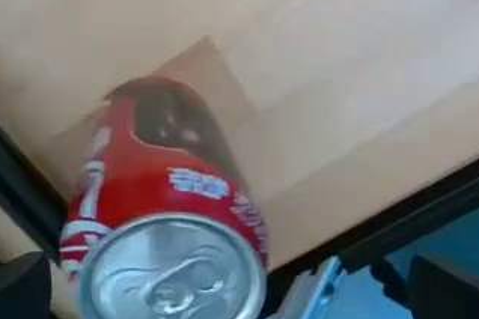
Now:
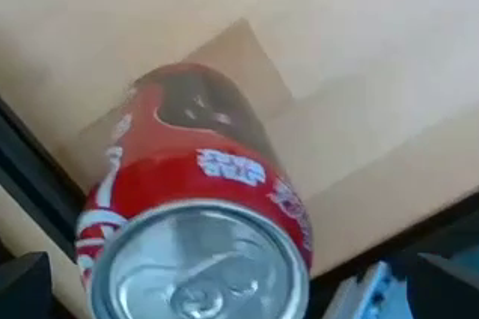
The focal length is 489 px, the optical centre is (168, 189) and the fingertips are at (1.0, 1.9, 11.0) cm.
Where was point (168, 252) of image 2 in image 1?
[145, 257]
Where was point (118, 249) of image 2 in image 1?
[101, 254]
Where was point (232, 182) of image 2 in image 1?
[200, 197]
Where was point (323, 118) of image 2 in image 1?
[281, 126]
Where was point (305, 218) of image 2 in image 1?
[261, 226]
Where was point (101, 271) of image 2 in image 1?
[87, 273]
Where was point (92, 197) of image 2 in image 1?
[76, 208]
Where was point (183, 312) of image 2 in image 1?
[157, 308]
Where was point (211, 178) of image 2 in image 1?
[181, 193]
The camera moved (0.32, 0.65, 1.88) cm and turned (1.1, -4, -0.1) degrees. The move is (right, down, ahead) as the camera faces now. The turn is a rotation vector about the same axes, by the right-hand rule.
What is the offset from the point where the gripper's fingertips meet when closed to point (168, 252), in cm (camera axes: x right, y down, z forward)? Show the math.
Same point in image 1: (145, 257)
Lens distortion: small
With the camera's turn undone = (145, 257) rotated by (-1.1, 4, 0.1) degrees = (179, 267)
Disparity in y = 267 − 252 = 15 px
Pixels from centre = 267 − 189 = 78 px
Depth = (focal length × move down − pixels from centre × move ahead) ÷ disparity = (489 × 0.65 − 78 × 1.88) ÷ 15 = (317.85 − 146.64) ÷ 15 = 171.21 ÷ 15 = 11.4 cm
Right of the camera = (x − centre x) × depth ÷ focal length = (168 − 168) × 11.4 ÷ 489 = 0.0 cm
Down from the camera = (y − centre y) × depth ÷ focal length = (252 − 189) × 11.4 ÷ 489 = 1.5 cm
From the fingertips = (right, down, depth) − fingertips = (0.0, 1.5, 11.4) − (1.0, 1.9, 11.0) = (-1.0, -0.4, 0.4) cm
Would the fingertips close on that exact spot? maybe
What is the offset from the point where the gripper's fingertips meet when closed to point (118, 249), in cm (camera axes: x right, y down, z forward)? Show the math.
Same point in image 1: (101, 254)
Lens distortion: small
With the camera's turn undone = (101, 254) rotated by (-1.1, 4, 0.1) degrees = (135, 263)
Disparity in x = 135 − 118 = 17 px
Pixels from centre = 135 − 168 = -33 px
Depth = (focal length × move right − pixels from centre × move ahead) ÷ disparity = (489 × 0.32 − (-33) × 1.88) ÷ 17 = (156.48 − (-62.04)) ÷ 17 = 218.52 ÷ 17 = 12.9 cm
Right of the camera = (x − centre x) × depth ÷ focal length = (118 − 168) × 12.9 ÷ 489 = -1.3 cm
Down from the camera = (y − centre y) × depth ÷ focal length = (249 − 189) × 12.9 ÷ 489 = 1.6 cm
From the fingertips = (right, down, depth) − fingertips = (-1.3, 1.6, 12.9) − (1.0, 1.9, 11.0) = (-2.3, -0.3, 1.9) cm
Would the fingertips close on that exact spot? no
